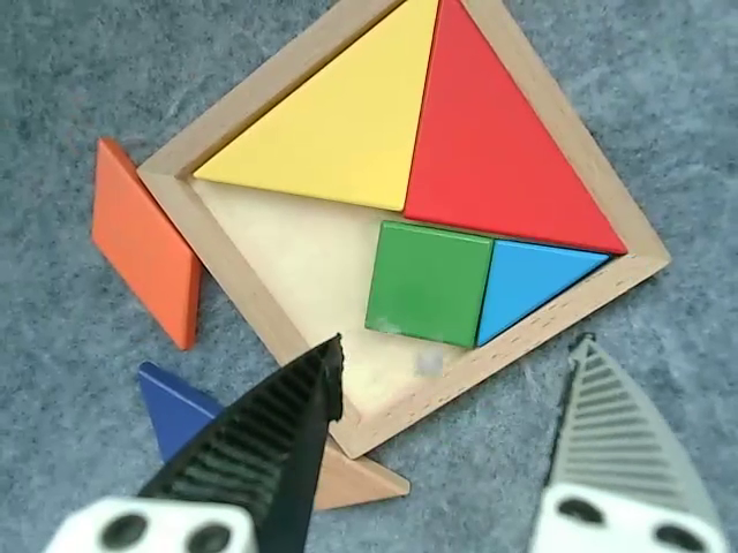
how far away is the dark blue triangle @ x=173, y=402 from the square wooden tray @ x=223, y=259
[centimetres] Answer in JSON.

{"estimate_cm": 5.3}

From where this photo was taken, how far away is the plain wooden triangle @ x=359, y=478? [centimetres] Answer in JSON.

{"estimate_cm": 17.7}

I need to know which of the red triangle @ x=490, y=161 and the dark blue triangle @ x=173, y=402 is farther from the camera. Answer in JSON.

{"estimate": "dark blue triangle"}

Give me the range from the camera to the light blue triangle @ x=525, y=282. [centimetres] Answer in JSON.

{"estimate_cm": 15.9}

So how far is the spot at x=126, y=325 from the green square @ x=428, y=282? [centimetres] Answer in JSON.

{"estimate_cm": 11.0}

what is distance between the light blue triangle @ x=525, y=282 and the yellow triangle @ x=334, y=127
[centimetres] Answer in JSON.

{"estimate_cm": 7.5}

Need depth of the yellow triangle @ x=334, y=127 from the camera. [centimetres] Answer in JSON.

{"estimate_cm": 15.9}

